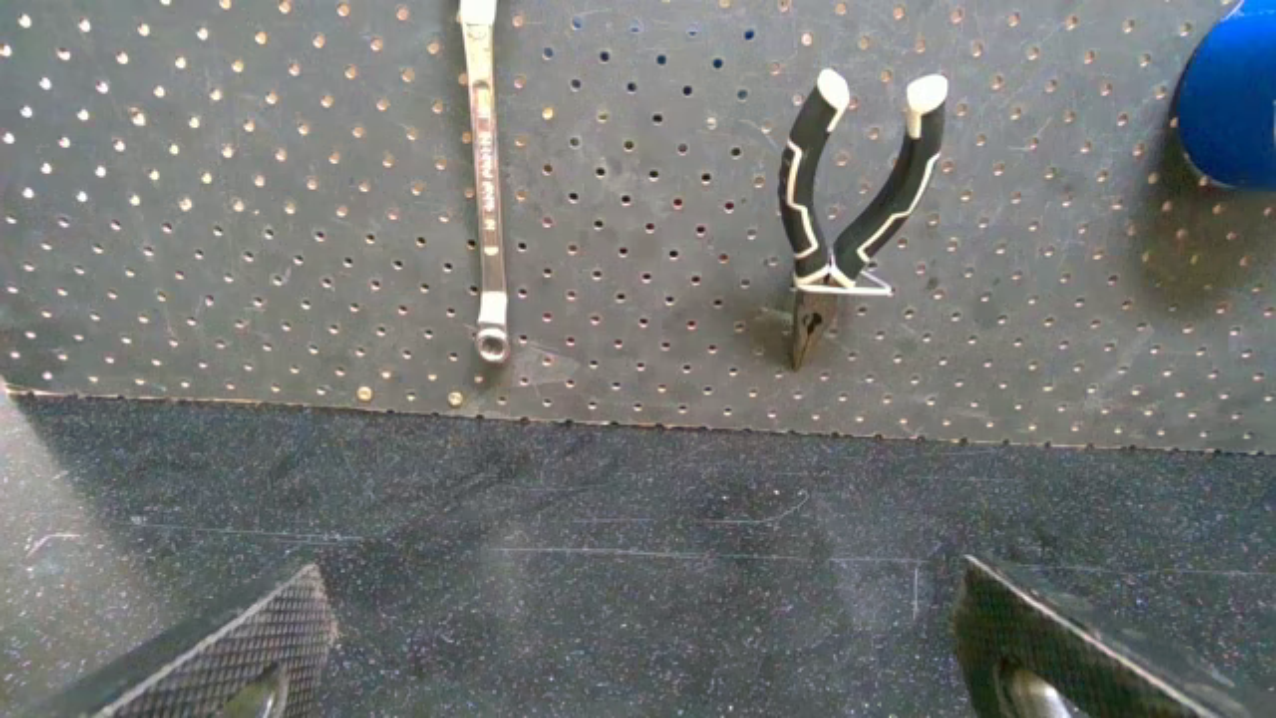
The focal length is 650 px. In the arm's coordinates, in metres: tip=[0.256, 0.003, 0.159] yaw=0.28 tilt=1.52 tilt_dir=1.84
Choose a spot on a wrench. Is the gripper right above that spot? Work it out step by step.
Wrench: pixel (481, 182)
Spot straight below the gripper: below the picture
Offset right in the picture ≈ -0.084 m
Offset up in the picture ≈ 0.247 m
Picture right, in the arm's axes = (cos(yaw), sin(yaw)) = (cos(0.28), sin(0.28)) = (0.961, 0.276)
Picture up, in the arm's axes = (-sin(yaw), cos(yaw)) = (-0.276, 0.961)
Move = offset right × picture right + offset up × picture up = -0.084 × (0.961, 0.276) + 0.247 × (-0.276, 0.961) = (-0.149, 0.214) m
New position = tip + move = (0.256, 0.003) + (-0.149, 0.214) = (0.107, 0.217) m
Distance to move = √((-0.149)² + 0.214²) = 0.261 m
Lined up (within 0.02 m)? 0.261 ≥ 0.02, so no
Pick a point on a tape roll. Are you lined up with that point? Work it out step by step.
Tape roll: pixel (1227, 108)
Spot straight below the gripper: below the picture
Offset right in the picture ≈ 0.248 m
Offset up in the picture ≈ 0.251 m
Picture right, in the arm's axes = (cos(yaw), sin(yaw)) = (cos(0.28), sin(0.28)) = (0.961, 0.276)
Picture up, in the arm's axes = (-sin(yaw), cos(yaw)) = (-0.276, 0.961)
Move = offset right × picture right + offset up × picture up = 0.248 × (0.961, 0.276) + 0.251 × (-0.276, 0.961) = (0.169, 0.310) m
New position = tip + move = (0.256, 0.003) + (0.169, 0.310) = (0.425, 0.313) m
Distance to move = √(0.169² + 0.310²) = 0.353 m
Lined up (within 0.02 m)? 0.353 ≥ 0.02, so no
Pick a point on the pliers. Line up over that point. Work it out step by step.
Pliers: pixel (804, 176)
Spot straight below the gripper: below the picture
Offset right in the picture ≈ 0.059 m
Offset up in the picture ≈ 0.203 m
Picture right, in the arm's axes = (cos(yaw), sin(yaw)) = (cos(0.28), sin(0.28)) = (0.961, 0.276)
Picture up, in the arm's axes = (-sin(yaw), cos(yaw)) = (-0.276, 0.961)
Move = offset right × picture right + offset up × picture up = 0.059 × (0.961, 0.276) + 0.203 × (-0.276, 0.961) = (0.001, 0.211) m
New position = tip + move = (0.256, 0.003) + (0.001, 0.211) = (0.257, 0.214) m
Distance to move = √(0.001² + 0.211²) = 0.211 m
Lined up before moving (within 0.02 m)? 0.211 ≥ 0.02, so no
